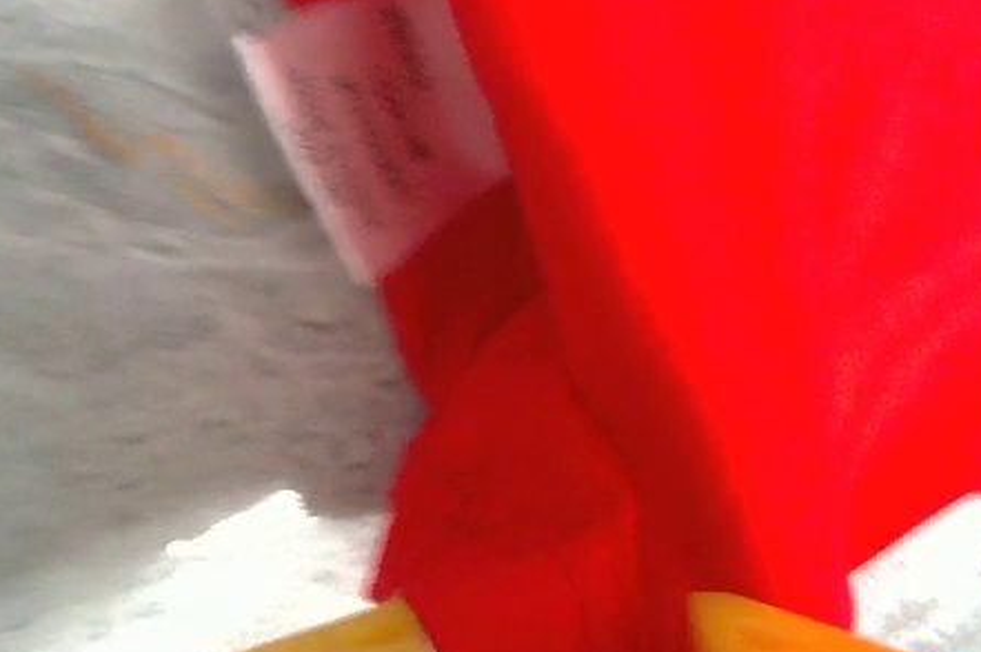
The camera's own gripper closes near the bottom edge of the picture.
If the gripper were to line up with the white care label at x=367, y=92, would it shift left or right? Looks like left.
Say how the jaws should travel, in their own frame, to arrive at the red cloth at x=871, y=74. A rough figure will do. Measured from the fingertips in the end effector's frame, the red cloth at x=871, y=74 lies 5 cm right, 4 cm up and 8 cm forward.
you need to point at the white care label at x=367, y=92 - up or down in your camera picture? It has to go up to point at the white care label at x=367, y=92.
